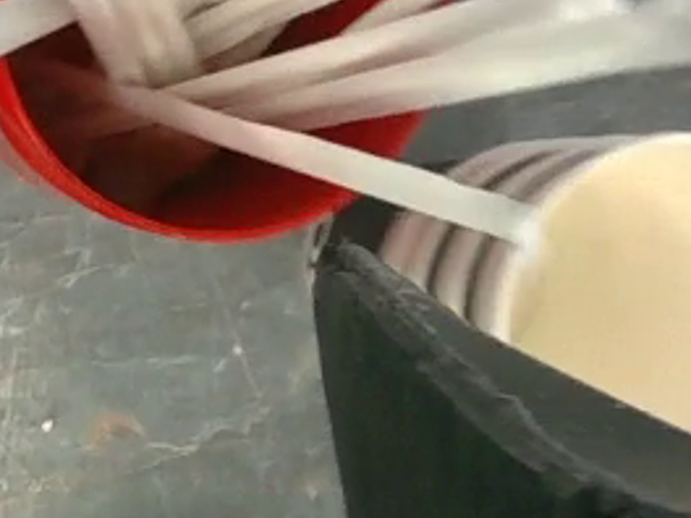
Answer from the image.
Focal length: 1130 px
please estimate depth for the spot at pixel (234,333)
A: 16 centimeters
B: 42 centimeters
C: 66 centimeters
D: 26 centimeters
B
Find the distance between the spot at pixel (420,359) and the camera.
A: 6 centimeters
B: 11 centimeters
B
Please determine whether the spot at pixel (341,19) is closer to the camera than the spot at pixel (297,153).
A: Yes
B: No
B
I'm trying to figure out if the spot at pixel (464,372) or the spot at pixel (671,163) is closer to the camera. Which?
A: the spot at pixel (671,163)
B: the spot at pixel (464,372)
B
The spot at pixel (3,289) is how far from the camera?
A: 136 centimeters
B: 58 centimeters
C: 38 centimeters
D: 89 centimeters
C
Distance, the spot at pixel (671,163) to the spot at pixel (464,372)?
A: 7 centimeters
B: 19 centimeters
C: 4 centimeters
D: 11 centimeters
B
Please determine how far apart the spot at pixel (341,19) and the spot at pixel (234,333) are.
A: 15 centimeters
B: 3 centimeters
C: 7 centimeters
A
